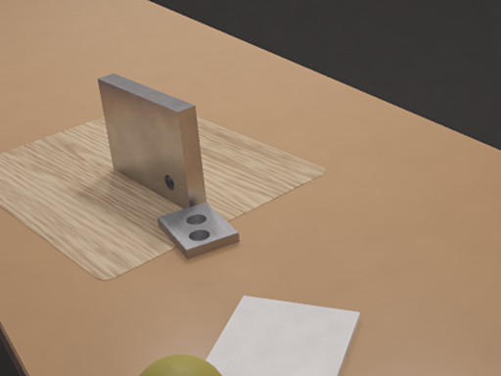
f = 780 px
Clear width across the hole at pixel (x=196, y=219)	2.0 cm
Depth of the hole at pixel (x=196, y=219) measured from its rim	0.8 cm
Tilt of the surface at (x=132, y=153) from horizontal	90°
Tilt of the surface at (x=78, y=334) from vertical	90°
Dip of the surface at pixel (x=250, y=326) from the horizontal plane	0°
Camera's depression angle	28°
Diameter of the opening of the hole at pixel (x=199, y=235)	2.0 cm
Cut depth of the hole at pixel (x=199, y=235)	0.8 cm
